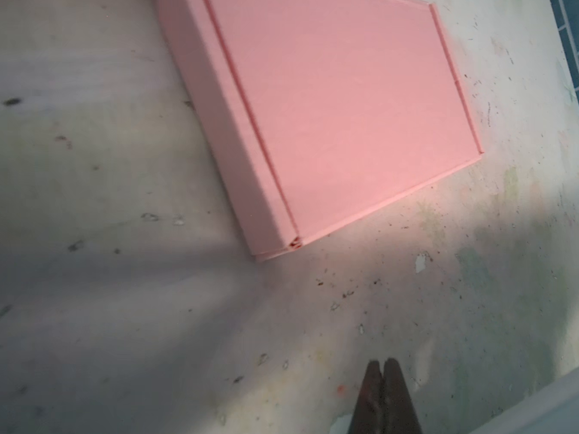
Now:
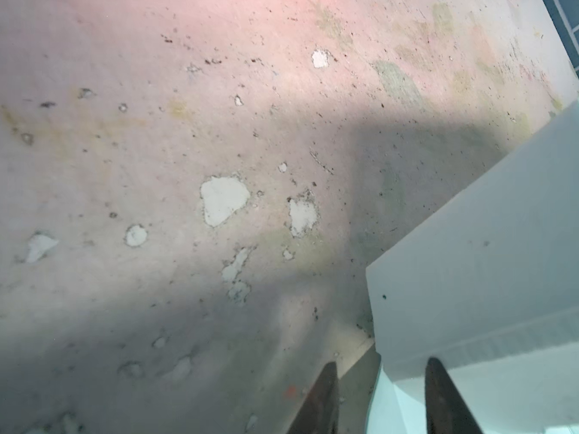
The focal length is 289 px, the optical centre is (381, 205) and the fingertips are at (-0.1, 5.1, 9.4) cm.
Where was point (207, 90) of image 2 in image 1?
[342, 326]
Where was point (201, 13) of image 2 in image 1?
[344, 246]
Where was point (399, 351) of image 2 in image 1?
out of view
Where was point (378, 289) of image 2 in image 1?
out of view
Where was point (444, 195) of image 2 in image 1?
[497, 381]
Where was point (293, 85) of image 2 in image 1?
[400, 299]
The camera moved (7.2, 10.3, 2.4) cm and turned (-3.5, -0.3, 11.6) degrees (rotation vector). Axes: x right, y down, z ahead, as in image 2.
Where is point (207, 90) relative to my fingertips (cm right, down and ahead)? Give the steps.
Same point in image 1: (342, 326)
Lens distortion: small
Corrected for the turn = (342, 326) rotated by (3.5, 0.3, -11.6) degrees = (367, 311)
Shift in y = 311 - 90 = 221 px
Pixels from centre = 311 - 205 = 106 px
Depth = (focal length * move down - pixels from centre * move ahead) / shift = (289 * 10.3 - 106 * 2.4) / 221 = (2976.7 - 254.4) / 221 = 2722.3 / 221 = 12.3 cm
Right of the camera ≈ -7.3 cm
Down from the camera ≈ -4.6 cm
Offset = (right, down, depth) - fingertips = (-7.3, -4.6, 12.3) - (-0.1, 5.1, 9.4) = (-7.2, -9.7, 2.9) cm
Between the fingers? no
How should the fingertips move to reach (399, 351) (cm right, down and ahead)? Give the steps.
Same point in image 1: out of view, so can't triangulate
Depth ≈ 11.7 cm
Right of the camera ≈ 0.8 cm
Down from the camera ≈ 5.5 cm
Offset = (right, down, depth) - fingertips = (0.8, 5.5, 11.7) - (-0.1, 5.1, 9.4) = (0.9, 0.4, 2.3) cm
Between the fingers? no
